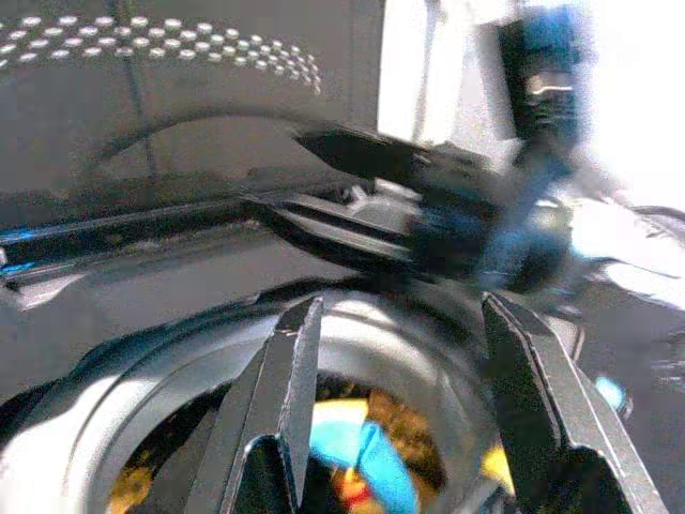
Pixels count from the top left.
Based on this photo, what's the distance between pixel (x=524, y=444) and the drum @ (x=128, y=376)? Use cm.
around 43 cm

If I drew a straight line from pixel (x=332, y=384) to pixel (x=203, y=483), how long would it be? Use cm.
around 47 cm

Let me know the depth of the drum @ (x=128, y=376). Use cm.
around 42 cm

